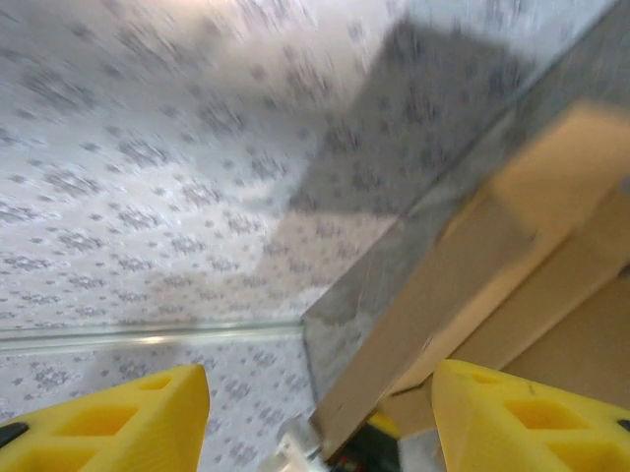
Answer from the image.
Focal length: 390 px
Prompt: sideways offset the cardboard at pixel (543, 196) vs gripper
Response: right 144 mm

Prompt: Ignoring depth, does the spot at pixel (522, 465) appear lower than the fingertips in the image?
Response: yep

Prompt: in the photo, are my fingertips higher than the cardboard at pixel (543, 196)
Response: nope

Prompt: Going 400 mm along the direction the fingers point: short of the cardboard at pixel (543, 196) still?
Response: nope

